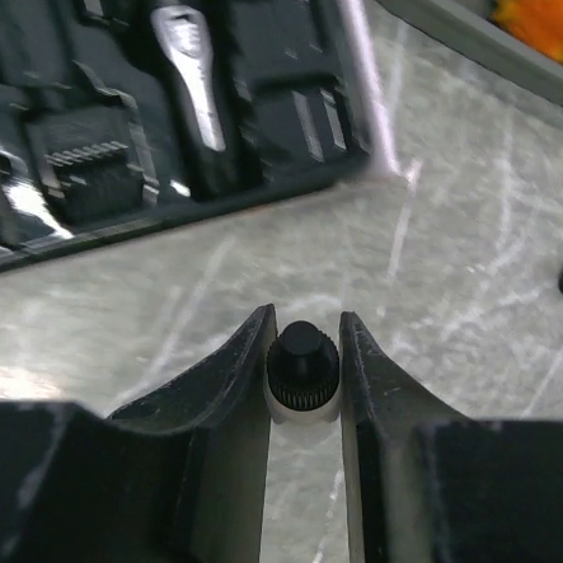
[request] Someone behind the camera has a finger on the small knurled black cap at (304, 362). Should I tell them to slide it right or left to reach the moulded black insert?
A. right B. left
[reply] B.
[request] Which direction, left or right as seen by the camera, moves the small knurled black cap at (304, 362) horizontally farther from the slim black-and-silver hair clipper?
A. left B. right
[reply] B.
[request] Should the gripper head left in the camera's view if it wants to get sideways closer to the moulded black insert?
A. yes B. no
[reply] A.
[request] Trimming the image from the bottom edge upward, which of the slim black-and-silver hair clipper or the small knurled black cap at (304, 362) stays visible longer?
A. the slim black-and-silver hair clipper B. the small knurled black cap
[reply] A.
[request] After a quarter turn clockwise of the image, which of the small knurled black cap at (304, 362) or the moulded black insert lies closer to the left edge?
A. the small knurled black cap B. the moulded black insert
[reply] A.
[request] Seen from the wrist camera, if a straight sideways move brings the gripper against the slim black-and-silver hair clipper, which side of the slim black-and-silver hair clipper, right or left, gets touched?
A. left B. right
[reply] B.
